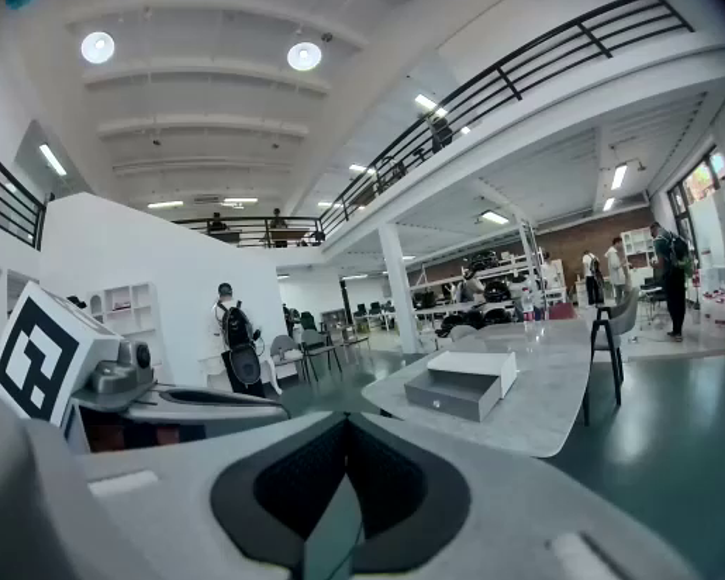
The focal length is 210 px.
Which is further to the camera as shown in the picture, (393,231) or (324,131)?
(324,131)

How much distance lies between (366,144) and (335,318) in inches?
173.40

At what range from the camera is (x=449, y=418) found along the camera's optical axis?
1.459ft

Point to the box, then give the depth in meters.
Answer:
(463, 383), 0.552 meters

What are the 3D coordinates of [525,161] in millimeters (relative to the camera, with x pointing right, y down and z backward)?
(2404, -1940, -2487)

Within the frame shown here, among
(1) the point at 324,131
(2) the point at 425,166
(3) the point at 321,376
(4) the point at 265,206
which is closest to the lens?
(2) the point at 425,166

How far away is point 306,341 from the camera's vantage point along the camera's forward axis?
139.47 inches

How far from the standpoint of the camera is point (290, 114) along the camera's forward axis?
447.7 centimetres

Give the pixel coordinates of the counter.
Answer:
(546, 390)

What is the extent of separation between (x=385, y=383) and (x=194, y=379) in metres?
2.603

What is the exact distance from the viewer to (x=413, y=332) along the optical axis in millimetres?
3562

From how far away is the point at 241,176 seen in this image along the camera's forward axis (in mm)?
5820

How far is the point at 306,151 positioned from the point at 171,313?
5.492m

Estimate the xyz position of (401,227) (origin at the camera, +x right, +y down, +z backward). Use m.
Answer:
(0.876, -1.398, -4.640)

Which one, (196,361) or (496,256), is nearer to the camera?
(196,361)

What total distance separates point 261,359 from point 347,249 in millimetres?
3187

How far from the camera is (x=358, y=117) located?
12.165 ft

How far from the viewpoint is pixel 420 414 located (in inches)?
19.62

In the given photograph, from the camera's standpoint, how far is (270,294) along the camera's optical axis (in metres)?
3.377
